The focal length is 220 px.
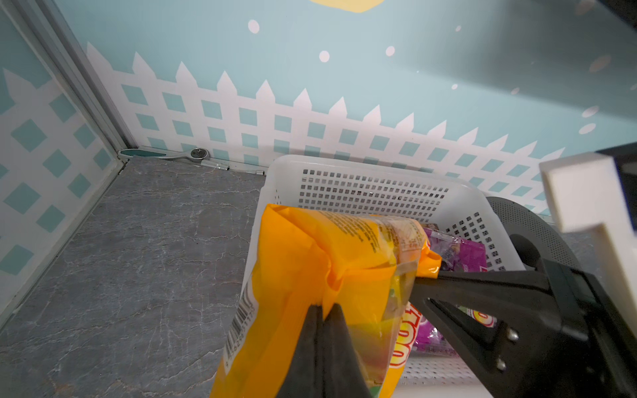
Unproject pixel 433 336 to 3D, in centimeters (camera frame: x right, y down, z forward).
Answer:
(13.3, 16.0, 26.6)

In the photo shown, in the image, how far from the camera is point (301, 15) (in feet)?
0.910

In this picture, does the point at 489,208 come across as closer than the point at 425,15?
No

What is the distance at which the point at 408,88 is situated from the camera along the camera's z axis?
34.2 centimetres

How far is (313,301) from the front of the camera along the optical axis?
92mm

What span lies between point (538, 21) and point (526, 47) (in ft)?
0.089

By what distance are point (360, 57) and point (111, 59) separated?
1.173 feet

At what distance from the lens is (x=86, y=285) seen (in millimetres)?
284

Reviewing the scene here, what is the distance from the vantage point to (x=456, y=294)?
0.147 m

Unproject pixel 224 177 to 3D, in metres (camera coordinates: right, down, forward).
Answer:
(-0.181, -0.026, 0.412)

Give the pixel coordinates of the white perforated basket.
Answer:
[345, 166]

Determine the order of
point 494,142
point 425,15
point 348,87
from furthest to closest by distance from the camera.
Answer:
point 494,142, point 348,87, point 425,15

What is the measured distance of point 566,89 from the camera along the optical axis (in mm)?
333

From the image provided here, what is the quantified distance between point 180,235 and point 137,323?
0.365 feet

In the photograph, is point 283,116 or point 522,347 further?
point 283,116

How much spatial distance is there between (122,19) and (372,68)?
1.093ft

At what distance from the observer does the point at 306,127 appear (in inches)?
15.78

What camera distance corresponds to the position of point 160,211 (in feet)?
1.168
